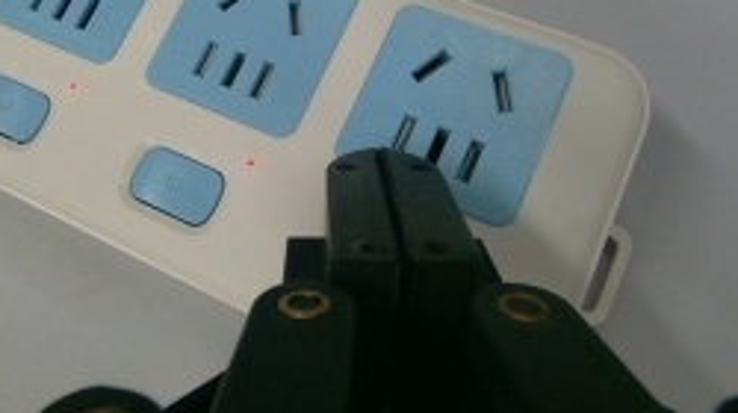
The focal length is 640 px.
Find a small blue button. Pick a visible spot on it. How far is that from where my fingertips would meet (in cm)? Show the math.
Where the fingertips would meet: at (362, 190), depth ≈ 11.2 cm
Small blue button: at (175, 184), depth ≈ 12.2 cm
Forward = object depth - fingertip depth = 12.2 - 11.2 = 1.0 cm
Right of the fingertips ≈ -3.5 cm
Down from the fingertips ≈ -0.1 cm
Straight-line distance = √(forward² + right² + down²) = √(1.0² + (-3.5)² + (-0.1)²) = 3.6 cm
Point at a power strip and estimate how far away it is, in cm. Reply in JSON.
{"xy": [128, 57], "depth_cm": 13.0}
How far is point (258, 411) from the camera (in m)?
0.054
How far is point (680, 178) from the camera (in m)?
0.134
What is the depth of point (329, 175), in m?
0.091
